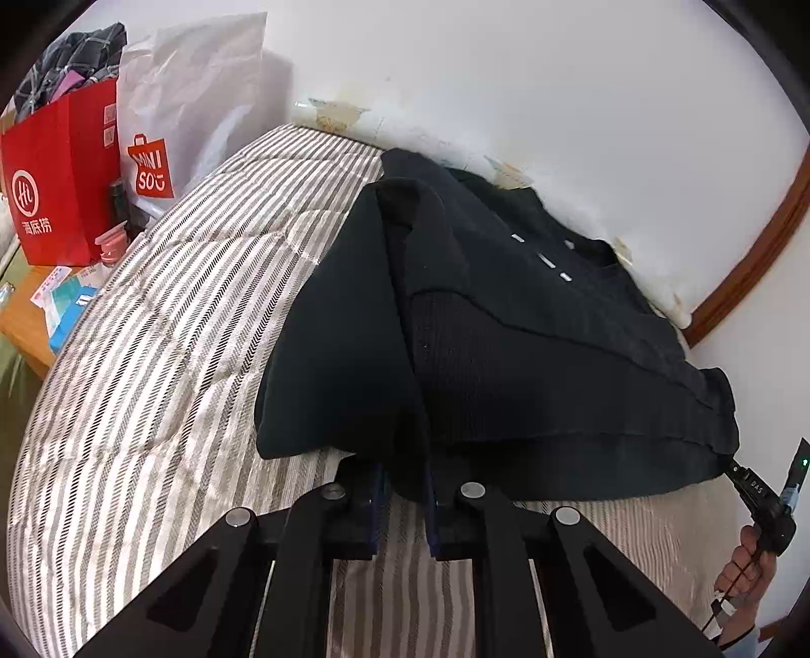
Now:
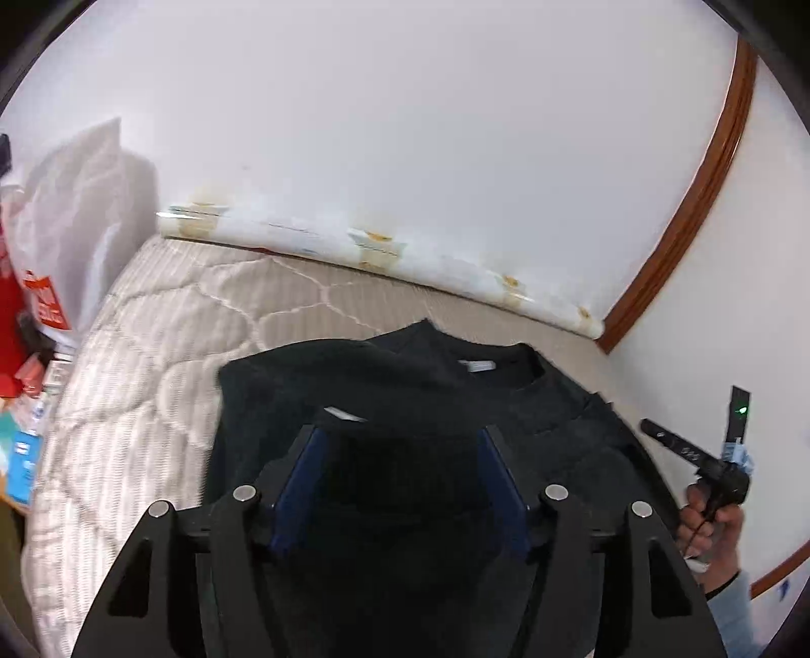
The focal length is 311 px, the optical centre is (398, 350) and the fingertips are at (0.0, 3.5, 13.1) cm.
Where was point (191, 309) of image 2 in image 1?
[330, 175]
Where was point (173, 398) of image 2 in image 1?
[306, 234]
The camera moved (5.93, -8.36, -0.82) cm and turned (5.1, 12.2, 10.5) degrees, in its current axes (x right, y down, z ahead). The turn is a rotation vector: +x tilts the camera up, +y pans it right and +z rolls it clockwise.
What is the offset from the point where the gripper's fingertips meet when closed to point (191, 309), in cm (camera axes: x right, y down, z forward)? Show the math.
Same point in image 1: (330, 175)
Lens distortion: too large to triangulate
Estimated depth ~ 25.6 cm
Right of the camera ~ -20.5 cm
Down from the camera ~ -4.0 cm
From the fingertips = (right, down, depth) - fingertips = (-20.5, -4.0, 25.6) - (0.0, 3.5, 13.1) = (-20.5, -7.5, 12.5) cm
Would the fingertips close on that exact spot? no
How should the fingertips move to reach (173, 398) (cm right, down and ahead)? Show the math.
Same point in image 1: (306, 234)
Lens distortion: too large to triangulate
Estimated depth ~ 19.2 cm
Right of the camera ~ -17.4 cm
Down from the camera ~ 3.7 cm
From the fingertips = (right, down, depth) - fingertips = (-17.4, 3.7, 19.2) - (0.0, 3.5, 13.1) = (-17.4, 0.2, 6.1) cm
Would the fingertips close on that exact spot? no
